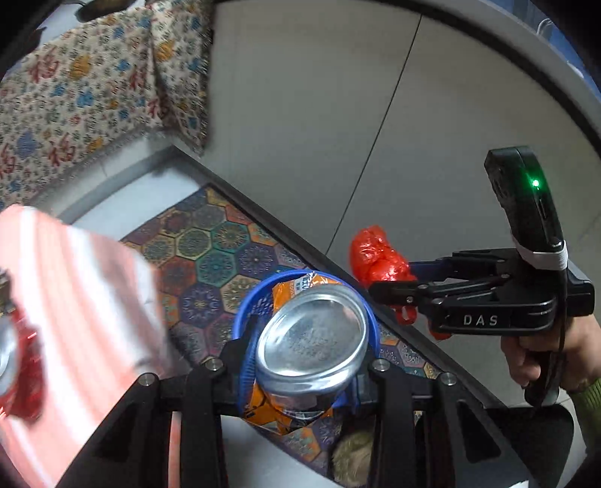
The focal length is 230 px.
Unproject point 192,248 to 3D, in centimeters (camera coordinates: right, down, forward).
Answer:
(-34.5, -3.5, 71.3)

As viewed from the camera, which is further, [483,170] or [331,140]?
[331,140]

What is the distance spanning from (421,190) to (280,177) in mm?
359

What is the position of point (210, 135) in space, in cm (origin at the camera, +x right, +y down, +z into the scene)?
(-28.8, -41.7, 66.0)

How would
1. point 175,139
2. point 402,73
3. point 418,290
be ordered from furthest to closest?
point 175,139 > point 402,73 > point 418,290

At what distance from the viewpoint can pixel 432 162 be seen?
1.005ft

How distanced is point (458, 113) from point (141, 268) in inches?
19.87

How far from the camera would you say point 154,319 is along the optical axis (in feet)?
0.76

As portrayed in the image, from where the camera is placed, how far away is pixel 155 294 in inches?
10.15

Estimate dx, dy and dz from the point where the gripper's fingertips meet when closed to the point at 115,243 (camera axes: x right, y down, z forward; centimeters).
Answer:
(-24.1, -5.6, 10.7)

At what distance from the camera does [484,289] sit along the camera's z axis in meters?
0.10

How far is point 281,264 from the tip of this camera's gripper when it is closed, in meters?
0.61

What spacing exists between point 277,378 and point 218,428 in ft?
0.11

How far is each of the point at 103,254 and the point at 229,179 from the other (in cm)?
62.4

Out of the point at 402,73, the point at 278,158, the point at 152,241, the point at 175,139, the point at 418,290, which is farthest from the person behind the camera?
the point at 175,139

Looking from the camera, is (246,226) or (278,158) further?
(246,226)

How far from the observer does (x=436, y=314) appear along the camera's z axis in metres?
0.10

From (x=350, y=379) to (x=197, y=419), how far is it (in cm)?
5.4

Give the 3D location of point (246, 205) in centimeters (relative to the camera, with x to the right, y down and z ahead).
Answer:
(-18.2, -19.7, 81.7)

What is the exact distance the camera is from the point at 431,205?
355 mm

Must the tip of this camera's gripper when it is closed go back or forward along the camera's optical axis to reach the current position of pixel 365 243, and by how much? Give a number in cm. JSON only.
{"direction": "forward", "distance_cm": 6.2}

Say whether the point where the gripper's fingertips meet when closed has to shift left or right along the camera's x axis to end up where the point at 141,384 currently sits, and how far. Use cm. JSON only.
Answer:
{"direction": "left", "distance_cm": 5.5}

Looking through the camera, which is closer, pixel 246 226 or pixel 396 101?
pixel 396 101

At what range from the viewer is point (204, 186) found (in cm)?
89.1

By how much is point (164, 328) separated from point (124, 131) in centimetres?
87.1

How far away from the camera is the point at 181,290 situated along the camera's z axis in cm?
62.3

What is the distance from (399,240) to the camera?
0.45 m
